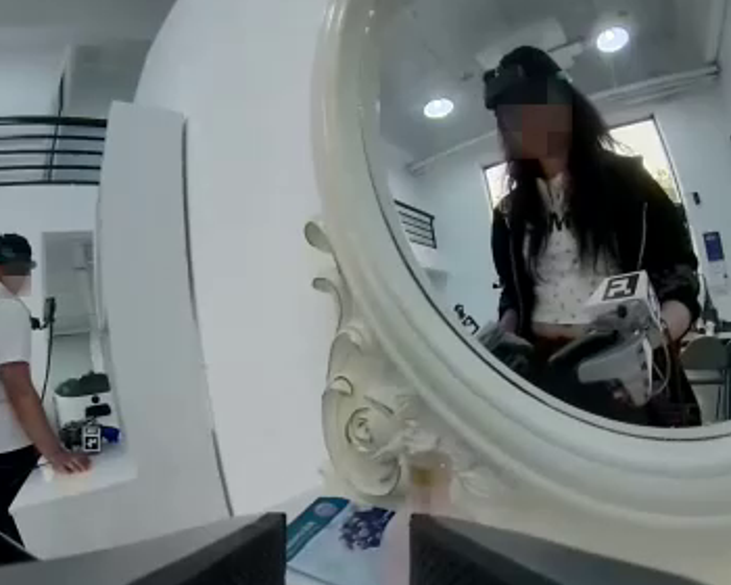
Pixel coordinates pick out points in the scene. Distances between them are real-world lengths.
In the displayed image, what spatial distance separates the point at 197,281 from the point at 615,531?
977 millimetres

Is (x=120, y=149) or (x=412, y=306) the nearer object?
(x=412, y=306)

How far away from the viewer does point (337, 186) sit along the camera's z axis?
0.315 m

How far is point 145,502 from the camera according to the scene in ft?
2.029

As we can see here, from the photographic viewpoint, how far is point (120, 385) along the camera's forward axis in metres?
0.668

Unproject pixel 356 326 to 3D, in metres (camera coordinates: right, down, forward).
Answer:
(-0.009, 0.033, 0.307)

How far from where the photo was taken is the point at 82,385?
1.520 m

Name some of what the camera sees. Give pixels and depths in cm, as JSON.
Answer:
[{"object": "bottle", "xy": [416, 504], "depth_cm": 25.2}, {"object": "packet", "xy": [343, 548], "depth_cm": 21.0}]

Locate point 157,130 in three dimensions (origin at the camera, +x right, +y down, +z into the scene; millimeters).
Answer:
(-660, -559, 896)

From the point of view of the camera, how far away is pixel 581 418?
7.42 inches

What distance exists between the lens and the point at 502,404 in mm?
203

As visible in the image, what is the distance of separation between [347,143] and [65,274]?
14.239 feet

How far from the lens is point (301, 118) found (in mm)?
455

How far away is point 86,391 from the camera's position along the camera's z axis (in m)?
1.493

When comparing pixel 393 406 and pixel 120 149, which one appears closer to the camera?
pixel 393 406

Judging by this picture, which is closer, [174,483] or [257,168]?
[257,168]

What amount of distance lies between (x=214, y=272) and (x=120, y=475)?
0.637 metres

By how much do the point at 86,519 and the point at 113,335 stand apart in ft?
1.647
